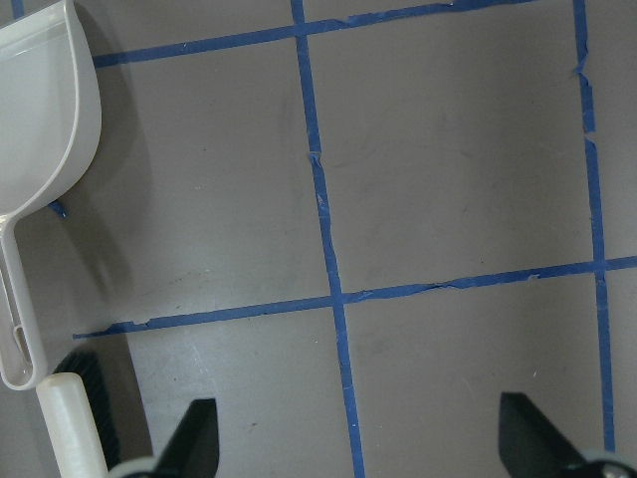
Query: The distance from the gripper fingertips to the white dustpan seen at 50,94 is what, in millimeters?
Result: Something like 396 mm.
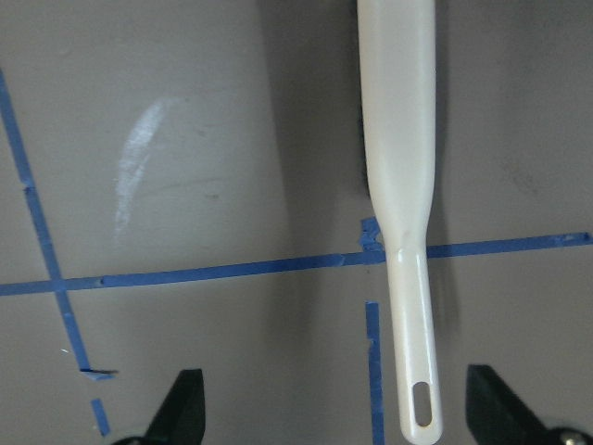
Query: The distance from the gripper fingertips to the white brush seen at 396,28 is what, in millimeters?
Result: Something like 170 mm.
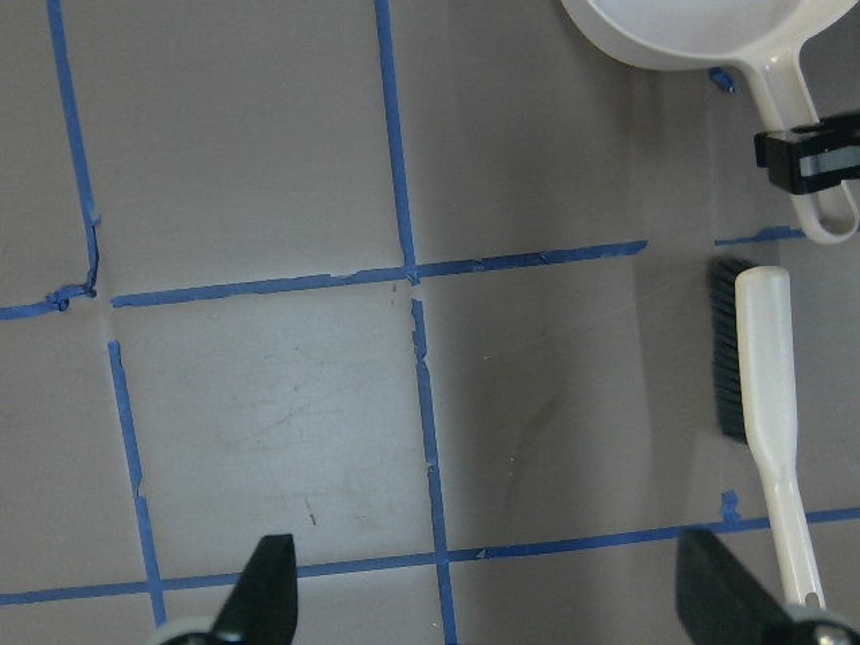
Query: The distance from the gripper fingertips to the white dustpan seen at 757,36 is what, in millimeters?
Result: Something like 449 mm.
